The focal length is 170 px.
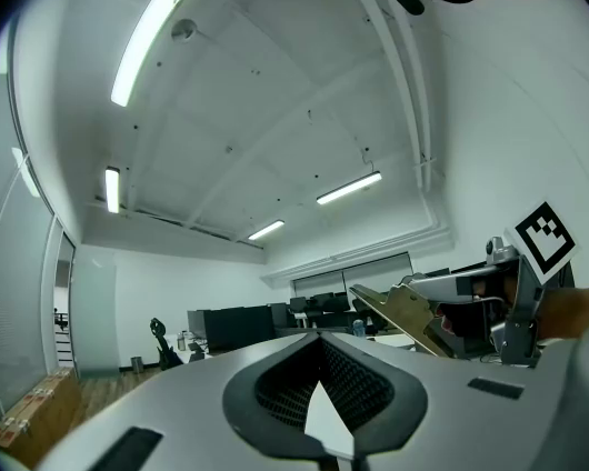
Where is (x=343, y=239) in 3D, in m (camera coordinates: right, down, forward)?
(1.207, 0.088, 4.000)

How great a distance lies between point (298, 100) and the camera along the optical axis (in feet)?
6.44

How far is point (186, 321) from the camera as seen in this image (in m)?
3.31

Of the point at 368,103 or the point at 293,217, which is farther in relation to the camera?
the point at 293,217

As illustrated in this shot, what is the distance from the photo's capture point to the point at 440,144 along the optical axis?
6.399 feet

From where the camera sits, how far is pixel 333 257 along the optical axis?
3816 mm

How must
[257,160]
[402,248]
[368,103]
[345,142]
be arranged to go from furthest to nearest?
[402,248], [257,160], [345,142], [368,103]

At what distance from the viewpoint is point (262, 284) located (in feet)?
17.49

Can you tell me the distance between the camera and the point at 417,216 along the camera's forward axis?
2969mm

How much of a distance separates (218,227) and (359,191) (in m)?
3.87

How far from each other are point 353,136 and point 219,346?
3221mm

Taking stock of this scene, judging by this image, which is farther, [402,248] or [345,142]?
[402,248]

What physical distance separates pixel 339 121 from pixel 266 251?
4.64 m

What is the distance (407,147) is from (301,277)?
167.73 inches

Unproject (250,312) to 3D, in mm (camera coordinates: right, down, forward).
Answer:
(-366, 617, 1275)

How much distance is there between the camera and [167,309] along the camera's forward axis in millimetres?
3133

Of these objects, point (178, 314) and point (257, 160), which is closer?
point (257, 160)

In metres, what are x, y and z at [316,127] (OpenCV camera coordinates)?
(0.286, -1.634, 2.308)

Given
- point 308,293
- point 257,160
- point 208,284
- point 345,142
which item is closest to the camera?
point 345,142

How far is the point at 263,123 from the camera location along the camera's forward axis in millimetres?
2251

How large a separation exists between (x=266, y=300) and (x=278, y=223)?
281.8 cm

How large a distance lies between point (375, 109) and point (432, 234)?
2655 mm

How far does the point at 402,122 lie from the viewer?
2082 millimetres
